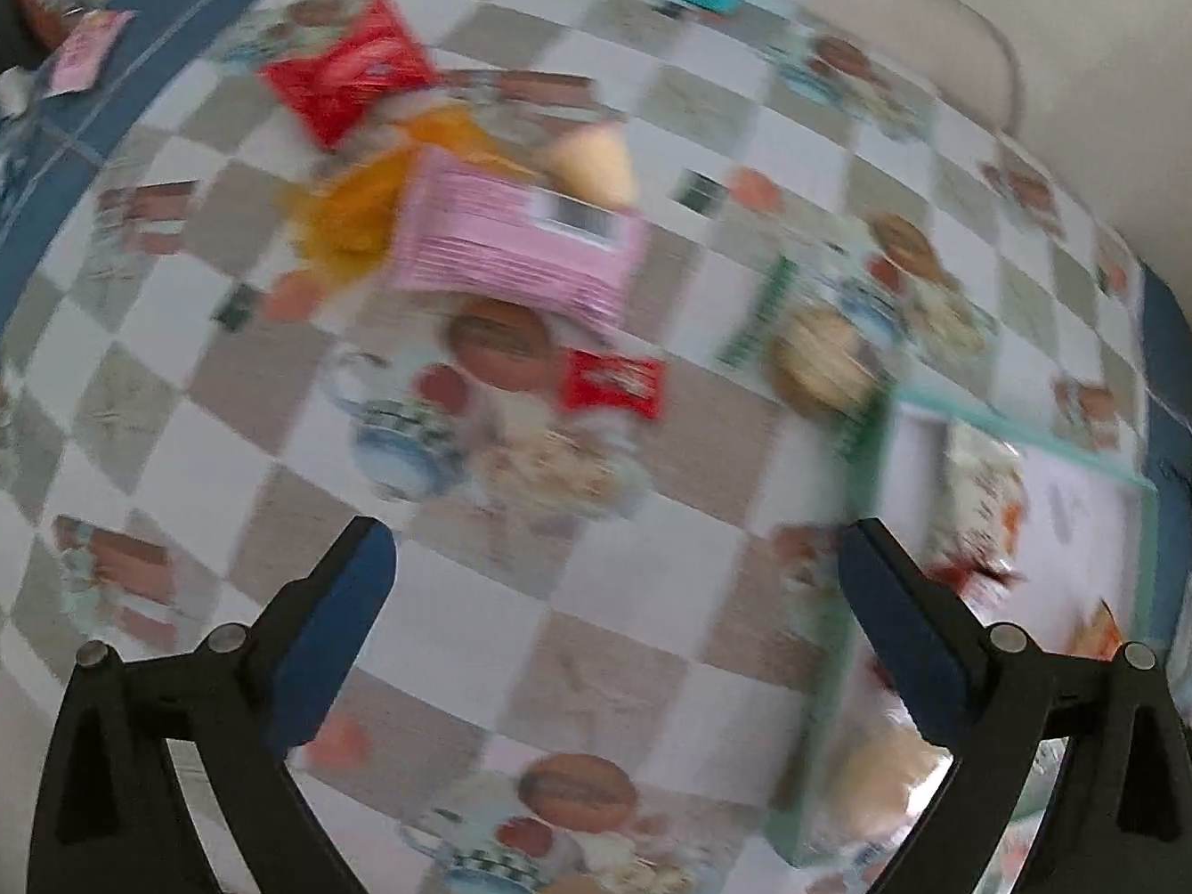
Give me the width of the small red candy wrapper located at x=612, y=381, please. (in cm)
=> 2.5 centimeters
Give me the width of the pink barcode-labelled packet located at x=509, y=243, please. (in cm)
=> 4.7 centimeters
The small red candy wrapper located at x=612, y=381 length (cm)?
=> 4.5 centimeters
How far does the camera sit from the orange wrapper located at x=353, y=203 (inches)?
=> 7.9 inches
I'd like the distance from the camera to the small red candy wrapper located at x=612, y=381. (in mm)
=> 226 millimeters
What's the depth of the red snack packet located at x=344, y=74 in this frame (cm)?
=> 22.5 centimeters
